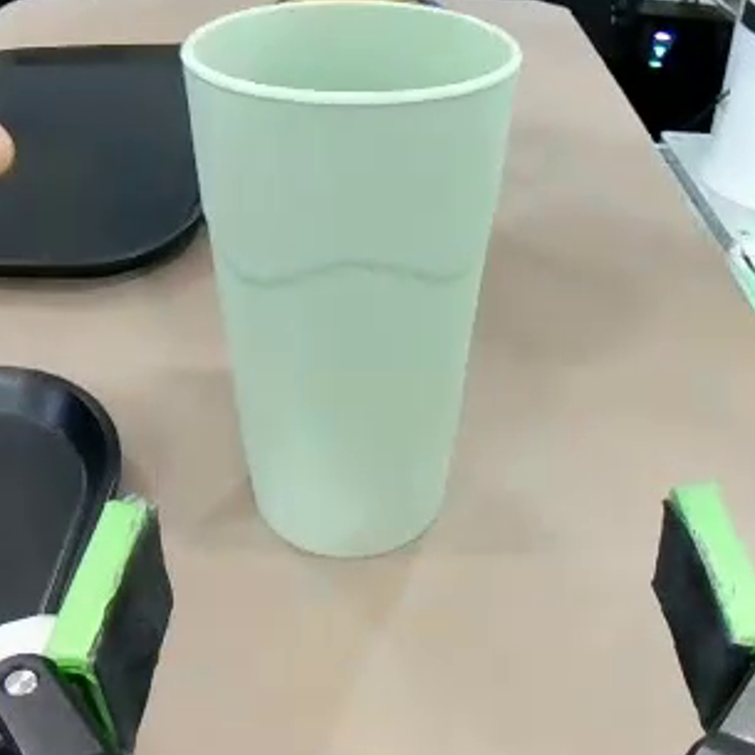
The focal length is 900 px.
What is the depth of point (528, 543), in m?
0.290
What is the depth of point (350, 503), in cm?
26.5
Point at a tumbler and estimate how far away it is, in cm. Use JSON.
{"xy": [347, 276], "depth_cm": 21.5}
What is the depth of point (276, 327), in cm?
22.9
